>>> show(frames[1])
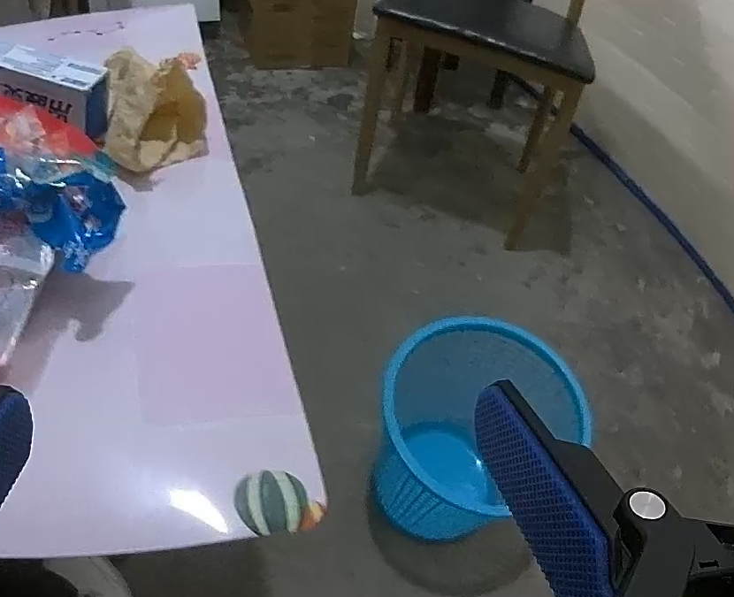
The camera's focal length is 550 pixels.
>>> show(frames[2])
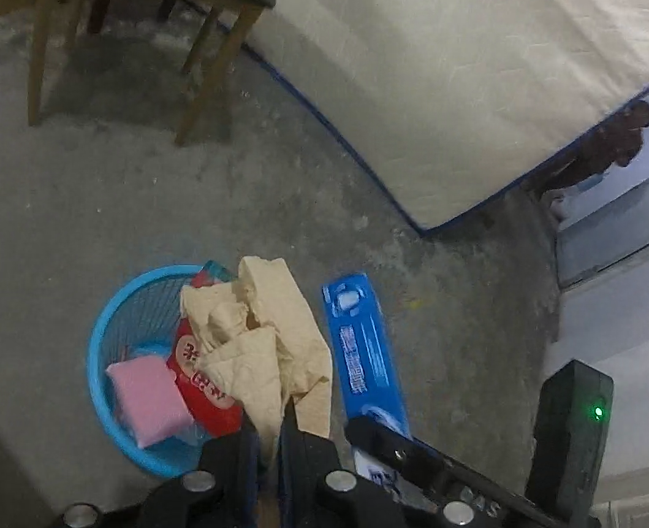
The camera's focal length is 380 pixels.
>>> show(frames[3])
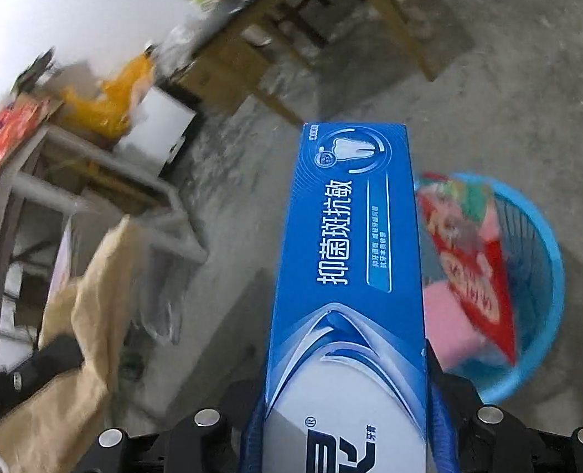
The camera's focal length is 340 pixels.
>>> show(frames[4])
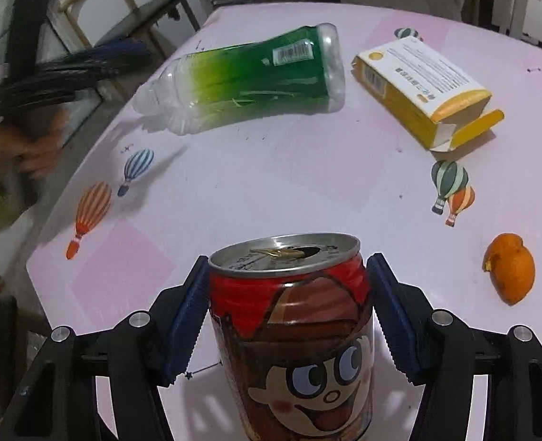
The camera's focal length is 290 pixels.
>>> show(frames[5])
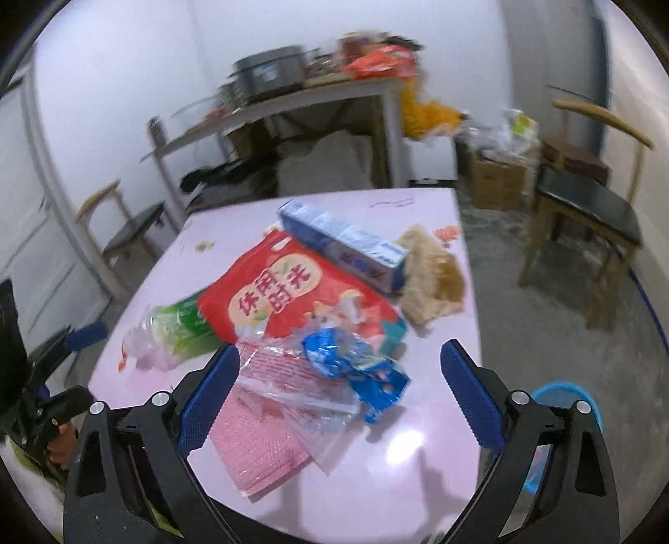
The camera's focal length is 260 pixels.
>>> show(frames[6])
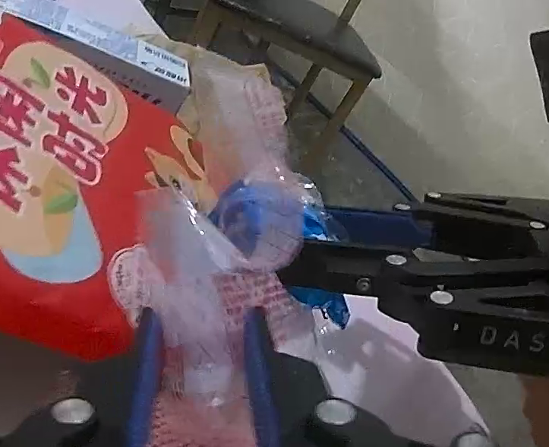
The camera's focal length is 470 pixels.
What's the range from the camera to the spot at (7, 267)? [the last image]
Roughly 11.3 cm from the viewpoint.
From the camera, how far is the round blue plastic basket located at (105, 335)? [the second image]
I'd estimate 33.7 cm.
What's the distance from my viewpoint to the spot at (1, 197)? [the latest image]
Approximately 12.2 cm.
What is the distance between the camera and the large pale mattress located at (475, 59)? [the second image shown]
It's 86.0 cm away.
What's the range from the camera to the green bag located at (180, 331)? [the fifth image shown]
26.8 cm.
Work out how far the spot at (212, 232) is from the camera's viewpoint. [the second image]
Its depth is about 72.8 cm.
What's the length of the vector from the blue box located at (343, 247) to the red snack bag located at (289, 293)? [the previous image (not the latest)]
Just about 10.0 cm.
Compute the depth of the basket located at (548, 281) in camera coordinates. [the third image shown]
It's about 24.7 cm away.
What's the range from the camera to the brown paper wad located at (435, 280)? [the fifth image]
I'd estimate 25.5 cm.
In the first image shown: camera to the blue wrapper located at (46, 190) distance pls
Roughly 21.2 cm.
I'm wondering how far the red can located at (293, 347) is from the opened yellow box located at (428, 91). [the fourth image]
Close to 21.1 cm.
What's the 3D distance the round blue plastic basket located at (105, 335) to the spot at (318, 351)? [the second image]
~31.3 cm
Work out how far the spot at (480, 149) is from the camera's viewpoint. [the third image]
Around 53.6 cm.
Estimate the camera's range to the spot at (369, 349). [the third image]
Roughly 9.6 cm.
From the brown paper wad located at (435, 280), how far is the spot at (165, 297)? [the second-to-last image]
Approximately 46.6 cm.
